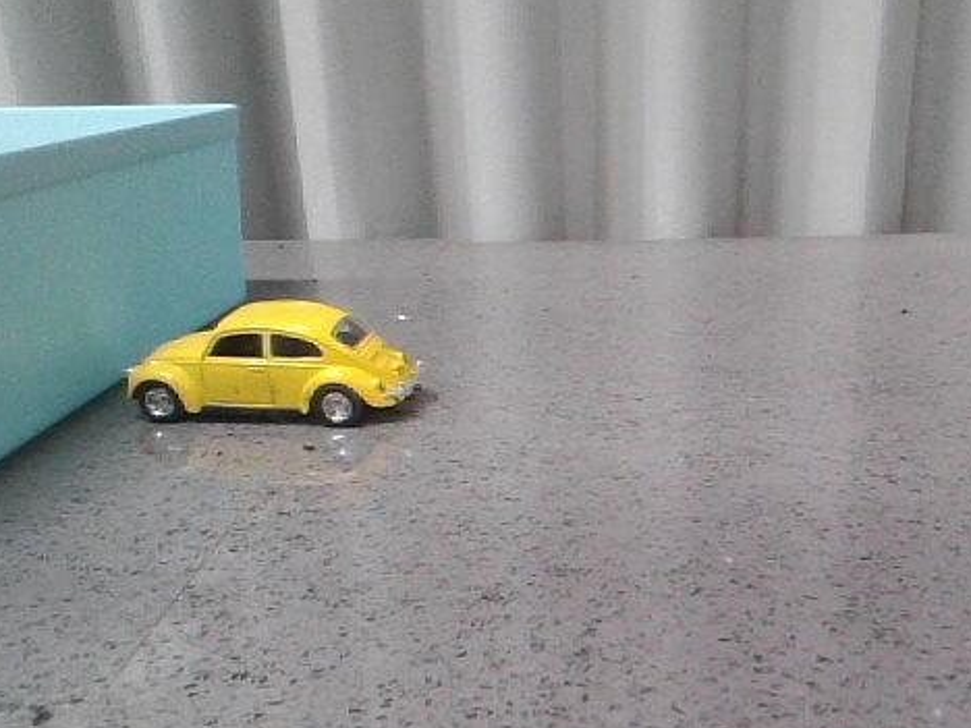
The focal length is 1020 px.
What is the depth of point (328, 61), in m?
0.687
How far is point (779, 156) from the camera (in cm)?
75.2
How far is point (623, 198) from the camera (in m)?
0.773
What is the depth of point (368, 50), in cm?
71.0
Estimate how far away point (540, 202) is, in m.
0.736
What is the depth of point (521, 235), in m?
0.723
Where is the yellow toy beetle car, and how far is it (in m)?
(316, 357), 0.379 m
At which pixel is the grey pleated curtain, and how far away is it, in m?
(362, 113), 0.716 m
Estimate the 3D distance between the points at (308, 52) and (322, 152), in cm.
6.4
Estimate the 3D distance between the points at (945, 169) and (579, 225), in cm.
27.7
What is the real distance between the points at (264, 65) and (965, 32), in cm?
52.0
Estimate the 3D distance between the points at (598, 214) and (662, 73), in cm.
14.0
